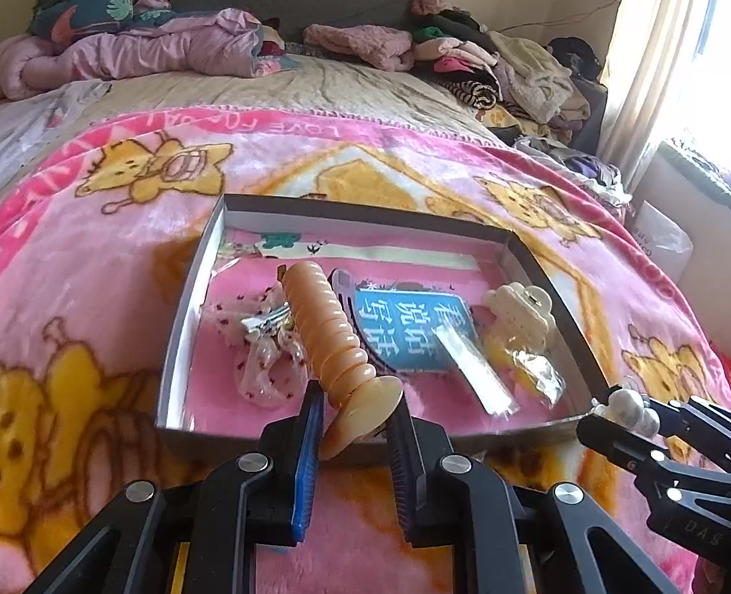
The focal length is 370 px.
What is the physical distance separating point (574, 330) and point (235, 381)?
27.0 cm

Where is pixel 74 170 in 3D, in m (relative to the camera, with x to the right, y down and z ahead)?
(-0.382, -0.171, 0.359)

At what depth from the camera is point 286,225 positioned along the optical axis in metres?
0.340

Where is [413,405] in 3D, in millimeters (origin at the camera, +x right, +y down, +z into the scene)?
(32, 71, 235)

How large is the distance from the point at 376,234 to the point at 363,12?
5.886 feet

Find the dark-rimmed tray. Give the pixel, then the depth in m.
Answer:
(353, 210), 0.344 m

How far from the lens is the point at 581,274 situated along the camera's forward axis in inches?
16.88

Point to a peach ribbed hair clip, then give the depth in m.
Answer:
(323, 324), 0.121 m

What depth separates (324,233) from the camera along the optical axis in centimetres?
35.0

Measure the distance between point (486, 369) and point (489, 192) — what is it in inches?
15.20

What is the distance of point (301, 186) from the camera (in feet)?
1.397

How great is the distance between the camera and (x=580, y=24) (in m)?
1.469

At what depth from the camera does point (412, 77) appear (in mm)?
1379

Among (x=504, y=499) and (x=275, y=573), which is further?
(x=275, y=573)

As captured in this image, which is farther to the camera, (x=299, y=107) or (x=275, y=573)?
(x=299, y=107)

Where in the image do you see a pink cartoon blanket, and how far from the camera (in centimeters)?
(51, 295), 22.2 centimeters

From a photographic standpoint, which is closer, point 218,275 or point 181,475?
point 181,475

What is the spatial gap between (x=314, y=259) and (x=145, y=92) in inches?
32.74

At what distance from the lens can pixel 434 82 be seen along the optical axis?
144.7 centimetres

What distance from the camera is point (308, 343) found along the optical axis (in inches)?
4.73
